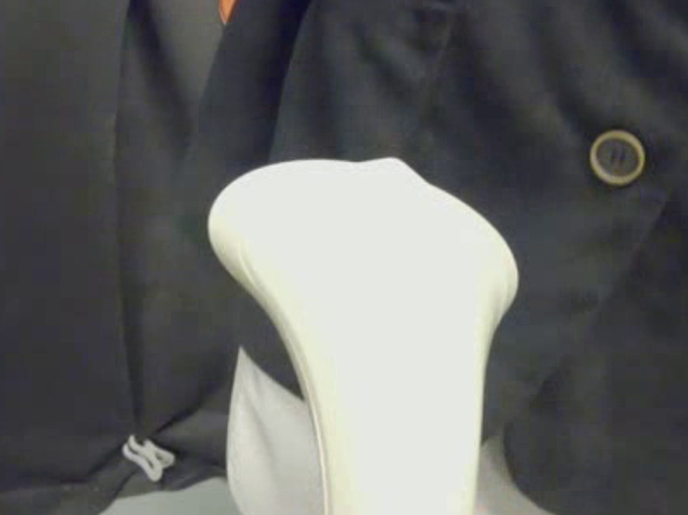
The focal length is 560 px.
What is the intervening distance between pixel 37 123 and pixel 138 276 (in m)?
0.391

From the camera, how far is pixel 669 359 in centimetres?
19.8

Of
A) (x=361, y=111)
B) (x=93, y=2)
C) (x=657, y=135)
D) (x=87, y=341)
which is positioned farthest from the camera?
(x=87, y=341)

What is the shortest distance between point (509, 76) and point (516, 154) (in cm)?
3.7

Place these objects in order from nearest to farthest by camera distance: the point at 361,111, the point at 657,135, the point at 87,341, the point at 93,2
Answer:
1. the point at 657,135
2. the point at 361,111
3. the point at 93,2
4. the point at 87,341

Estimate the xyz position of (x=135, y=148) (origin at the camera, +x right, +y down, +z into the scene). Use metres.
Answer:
(-0.361, -0.221, 0.896)

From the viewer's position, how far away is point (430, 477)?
110 millimetres

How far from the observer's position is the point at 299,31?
0.249 m

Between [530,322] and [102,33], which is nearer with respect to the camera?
[530,322]

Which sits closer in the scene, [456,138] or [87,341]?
[456,138]

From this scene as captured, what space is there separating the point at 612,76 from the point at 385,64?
94 millimetres

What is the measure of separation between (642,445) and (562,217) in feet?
0.402

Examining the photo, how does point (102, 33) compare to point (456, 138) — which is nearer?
point (456, 138)

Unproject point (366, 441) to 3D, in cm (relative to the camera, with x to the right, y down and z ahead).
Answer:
(0.4, 4.6, 11.5)

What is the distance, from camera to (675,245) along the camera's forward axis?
0.188 meters

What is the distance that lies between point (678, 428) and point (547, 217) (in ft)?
0.401

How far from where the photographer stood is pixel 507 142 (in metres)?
0.211

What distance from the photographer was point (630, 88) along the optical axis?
0.604 ft

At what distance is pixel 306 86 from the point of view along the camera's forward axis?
0.809 ft

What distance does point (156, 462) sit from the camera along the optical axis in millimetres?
1223

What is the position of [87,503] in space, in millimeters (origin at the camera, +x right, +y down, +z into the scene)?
(-628, 634, 1081)

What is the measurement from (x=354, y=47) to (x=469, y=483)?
0.203m

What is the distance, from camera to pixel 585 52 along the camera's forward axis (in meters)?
0.190
